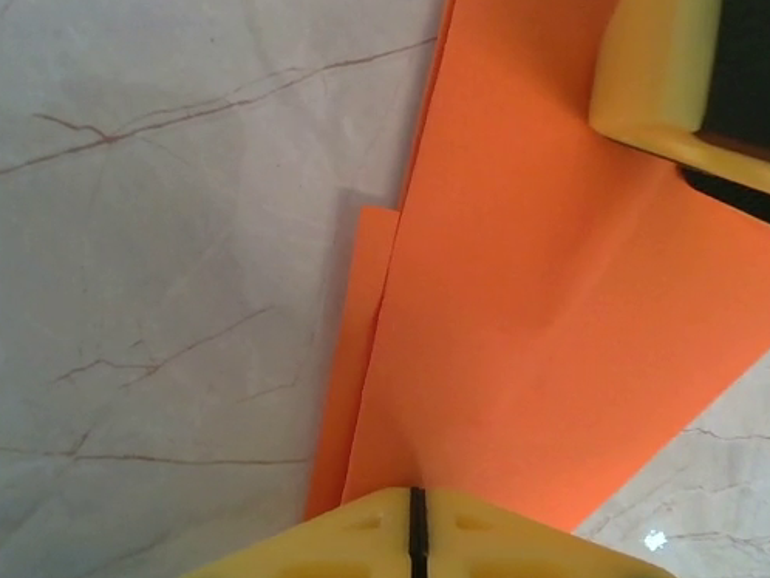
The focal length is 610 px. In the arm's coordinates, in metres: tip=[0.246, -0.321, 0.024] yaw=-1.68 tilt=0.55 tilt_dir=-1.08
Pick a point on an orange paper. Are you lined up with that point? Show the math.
Orange paper: pixel (574, 300)
Going straight down, the gripper lands at: (400, 502)
Error right in the picture ≈ 0.031 m
Error up in the picture ≈ 0.032 m
Picture right, in the arm's axes = (cos(yaw), sin(yaw)) = (cos(-1.68), sin(-1.68)) = (-0.109, -0.994)
Picture up, in the arm's axes = (-sin(yaw), cos(yaw)) = (0.994, -0.109)
Move = error right × picture right + error up × picture up = 0.031 × (-0.109, -0.994) + 0.032 × (0.994, -0.109) = (0.028, -0.034) m
Target = tip + move = (0.246, -0.321) + (0.028, -0.034) = (0.274, -0.355) m
Length of the move = √(0.028² + (-0.034)²) = 0.044 m
Lined up (within 0.02 m)? 0.044 ≥ 0.02, so no
